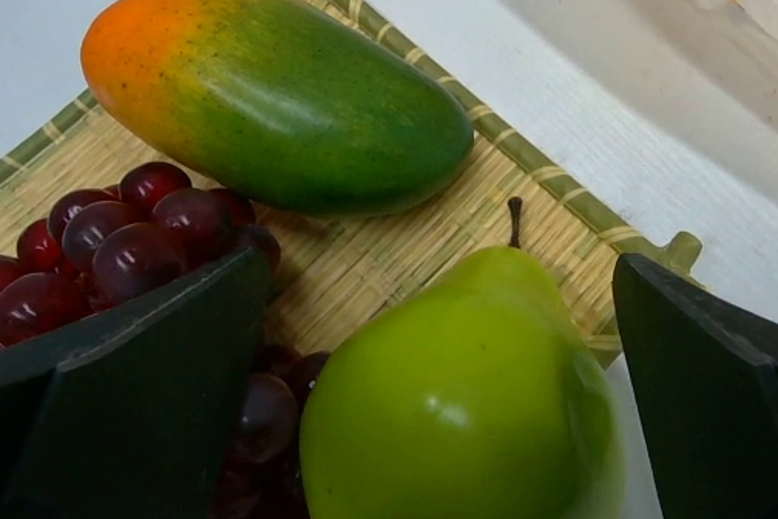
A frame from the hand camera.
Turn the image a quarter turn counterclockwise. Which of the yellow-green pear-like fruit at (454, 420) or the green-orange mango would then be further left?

the green-orange mango

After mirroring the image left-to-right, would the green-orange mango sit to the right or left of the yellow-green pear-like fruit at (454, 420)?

right

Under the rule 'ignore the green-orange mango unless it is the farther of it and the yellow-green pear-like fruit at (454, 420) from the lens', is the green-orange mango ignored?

no

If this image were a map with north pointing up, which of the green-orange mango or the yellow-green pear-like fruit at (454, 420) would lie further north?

the green-orange mango

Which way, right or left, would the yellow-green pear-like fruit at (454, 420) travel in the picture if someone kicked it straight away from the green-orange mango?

right

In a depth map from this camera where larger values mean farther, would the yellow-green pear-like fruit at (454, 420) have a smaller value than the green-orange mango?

yes

